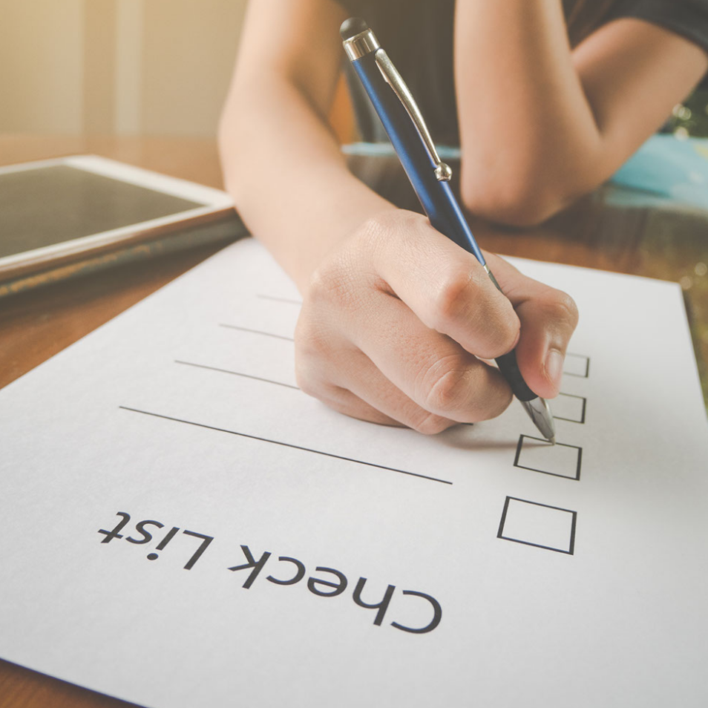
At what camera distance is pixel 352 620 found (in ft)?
0.69

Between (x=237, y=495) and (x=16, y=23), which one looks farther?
(x=16, y=23)

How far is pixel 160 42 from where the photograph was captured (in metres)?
2.25

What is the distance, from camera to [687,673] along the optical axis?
20 centimetres

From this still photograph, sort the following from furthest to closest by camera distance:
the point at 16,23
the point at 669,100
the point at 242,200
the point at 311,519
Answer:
1. the point at 16,23
2. the point at 669,100
3. the point at 242,200
4. the point at 311,519

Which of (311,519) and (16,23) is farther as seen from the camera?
(16,23)

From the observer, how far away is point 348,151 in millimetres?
893

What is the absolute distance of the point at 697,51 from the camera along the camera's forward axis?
706mm

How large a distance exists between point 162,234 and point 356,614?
1.09ft

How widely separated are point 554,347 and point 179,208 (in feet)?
1.07

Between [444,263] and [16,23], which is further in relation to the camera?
[16,23]

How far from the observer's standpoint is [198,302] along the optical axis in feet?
1.39

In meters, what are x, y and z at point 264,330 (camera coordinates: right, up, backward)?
(-0.05, 0.01, -0.40)

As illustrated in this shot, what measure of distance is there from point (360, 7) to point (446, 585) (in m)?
0.67

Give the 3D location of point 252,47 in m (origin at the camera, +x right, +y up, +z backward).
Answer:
(-0.10, 0.30, -0.67)

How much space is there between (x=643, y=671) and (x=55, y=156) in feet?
2.30

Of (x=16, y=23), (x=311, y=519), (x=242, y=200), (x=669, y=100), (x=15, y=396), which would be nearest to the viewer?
(x=311, y=519)

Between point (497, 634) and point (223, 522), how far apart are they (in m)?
0.10

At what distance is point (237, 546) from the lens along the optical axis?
0.77ft

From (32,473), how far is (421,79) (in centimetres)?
84

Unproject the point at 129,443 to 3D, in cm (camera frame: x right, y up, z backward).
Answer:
(-9, -4, -29)

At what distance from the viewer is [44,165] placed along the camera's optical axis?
571mm

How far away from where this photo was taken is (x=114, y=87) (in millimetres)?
2221
